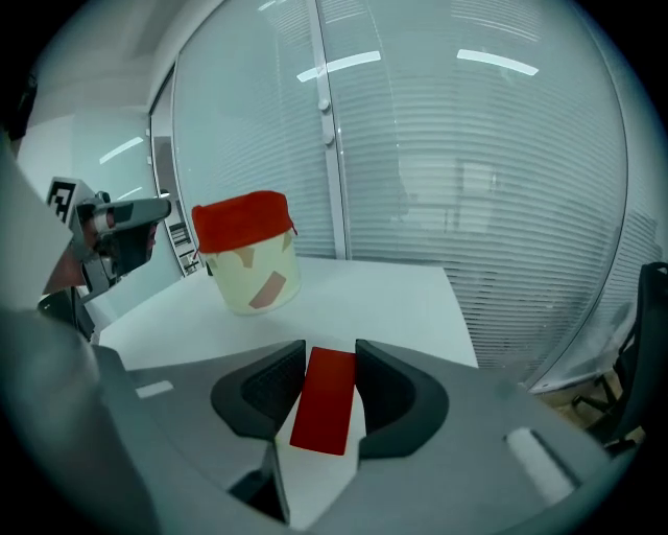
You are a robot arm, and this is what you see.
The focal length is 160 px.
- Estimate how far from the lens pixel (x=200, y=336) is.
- Looks like 214 millimetres.
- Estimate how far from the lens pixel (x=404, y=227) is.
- Looks like 388 millimetres.
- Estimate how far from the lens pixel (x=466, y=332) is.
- Looks like 172 millimetres.
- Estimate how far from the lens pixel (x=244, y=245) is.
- Looks like 217 millimetres.
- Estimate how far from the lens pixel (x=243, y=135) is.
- Looks like 438 millimetres.
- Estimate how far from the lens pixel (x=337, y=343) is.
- Looks like 198 millimetres.
